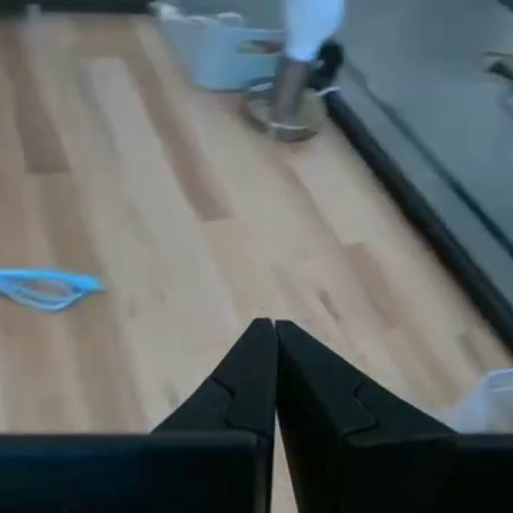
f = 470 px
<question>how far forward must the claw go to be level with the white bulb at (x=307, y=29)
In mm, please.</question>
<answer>415 mm ahead.</answer>
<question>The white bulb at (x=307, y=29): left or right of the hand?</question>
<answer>Right, judging by the image.</answer>
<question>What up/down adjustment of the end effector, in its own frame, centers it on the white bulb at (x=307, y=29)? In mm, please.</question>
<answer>It's 109 mm up in the gripper's frame.</answer>
